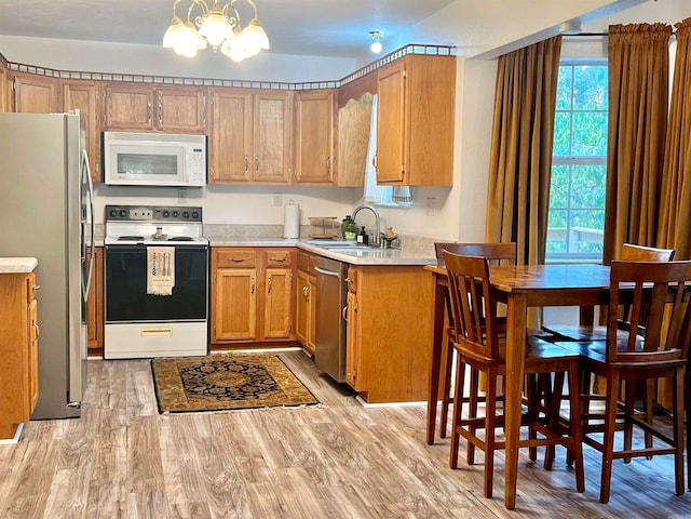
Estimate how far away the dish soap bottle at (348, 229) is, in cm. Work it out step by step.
Edge pixels: (348, 215), (349, 240)
Actual span ~ 20.9 cm
Span in pixels = sqrt((349 - 348)**2 + (240 - 215)**2) = 25 px
Focal length ~ 780 px
Depth = focal length * actual span / span in pixels = 780 * 20.9 / 25 = 652.1 cm
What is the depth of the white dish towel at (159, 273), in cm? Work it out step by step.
Edge pixels: (160, 246), (160, 295)
Actual span ~ 37.2 cm
Span in pixels = 295 - 246 = 49 px
Depth = focal length * actual span / span in pixels = 780 * 37.2 / 49 = 592.2 cm
